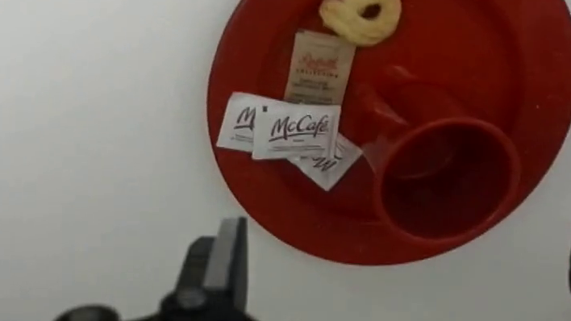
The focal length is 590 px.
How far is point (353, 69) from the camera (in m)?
0.41
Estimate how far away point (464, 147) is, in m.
0.44
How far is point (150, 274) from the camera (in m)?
0.48
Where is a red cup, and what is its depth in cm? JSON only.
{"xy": [443, 167], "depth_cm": 45.3}
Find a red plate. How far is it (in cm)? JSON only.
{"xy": [472, 23], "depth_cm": 40.4}
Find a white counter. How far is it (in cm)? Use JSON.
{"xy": [21, 86], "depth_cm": 40.8}
